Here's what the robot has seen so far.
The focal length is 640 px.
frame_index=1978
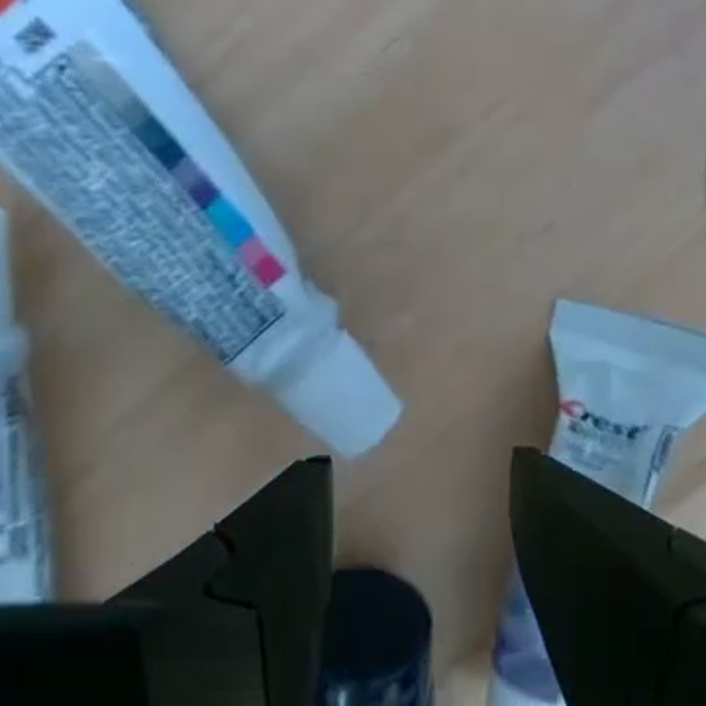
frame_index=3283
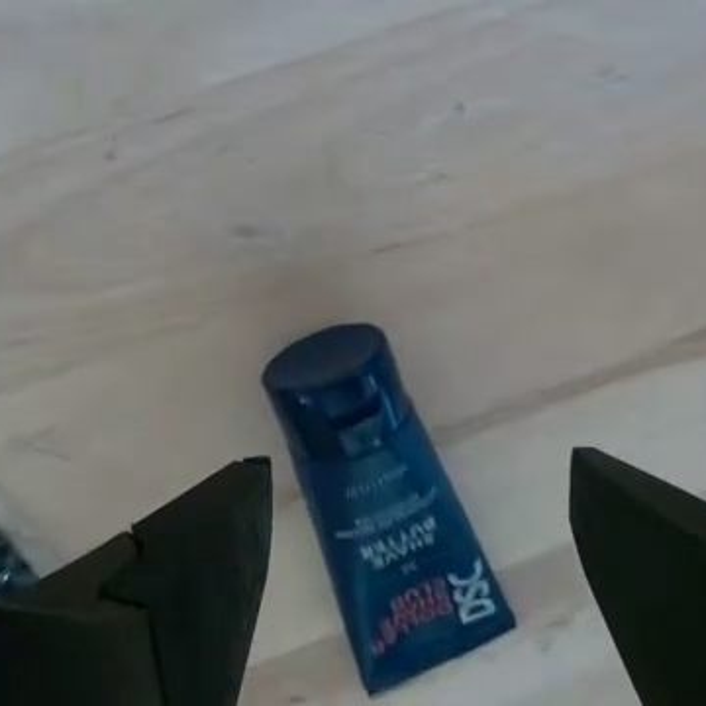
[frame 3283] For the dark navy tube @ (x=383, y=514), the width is 1.3 in.
